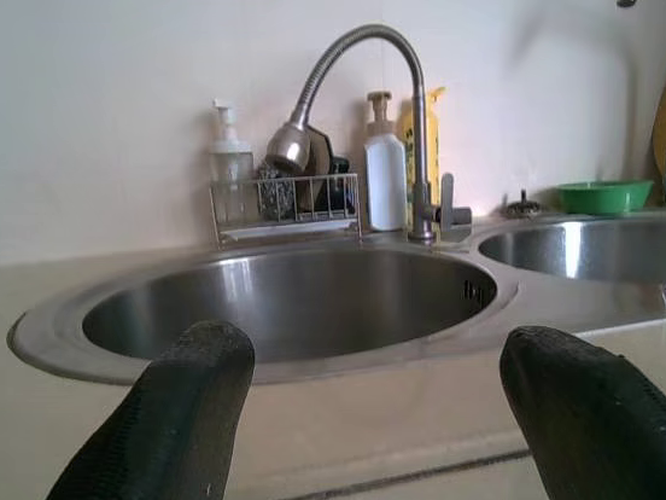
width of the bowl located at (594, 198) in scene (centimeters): 4.5
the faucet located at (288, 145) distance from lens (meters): 0.456
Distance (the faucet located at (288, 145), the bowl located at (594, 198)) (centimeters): 48.4
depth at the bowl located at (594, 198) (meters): 0.709
